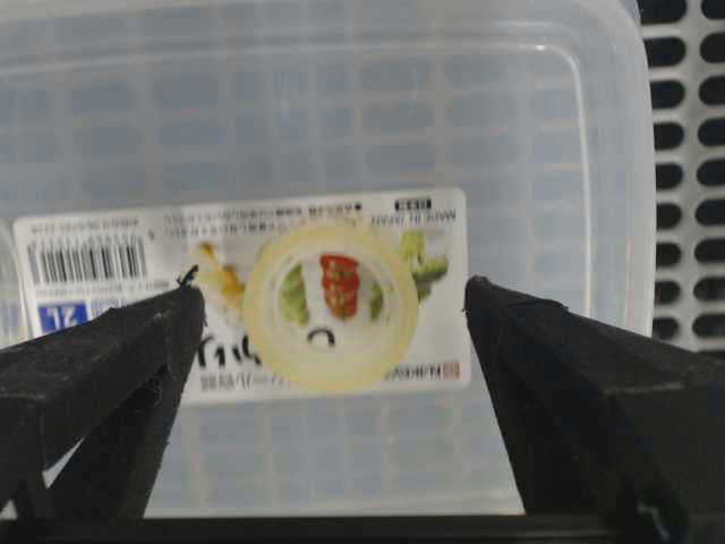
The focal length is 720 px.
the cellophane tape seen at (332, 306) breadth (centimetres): 4.4
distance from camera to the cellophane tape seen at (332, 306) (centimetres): 18.5
